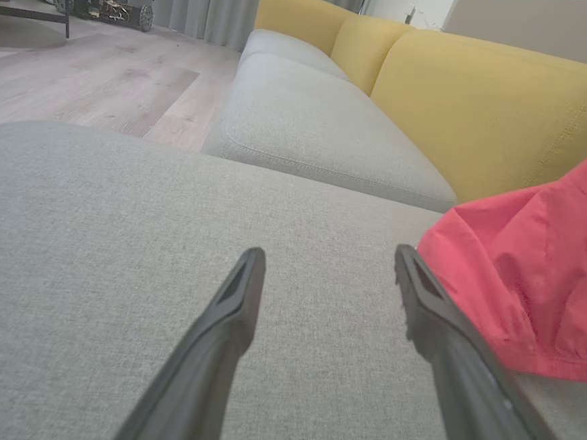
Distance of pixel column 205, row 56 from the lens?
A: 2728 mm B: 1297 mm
A
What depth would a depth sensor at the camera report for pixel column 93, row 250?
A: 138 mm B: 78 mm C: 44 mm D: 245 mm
D
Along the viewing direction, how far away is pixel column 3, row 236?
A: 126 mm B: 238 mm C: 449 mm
B
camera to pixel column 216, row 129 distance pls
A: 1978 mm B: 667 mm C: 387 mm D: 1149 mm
B
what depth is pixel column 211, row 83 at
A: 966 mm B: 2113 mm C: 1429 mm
B
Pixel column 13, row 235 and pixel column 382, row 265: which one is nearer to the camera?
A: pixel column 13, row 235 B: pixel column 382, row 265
A
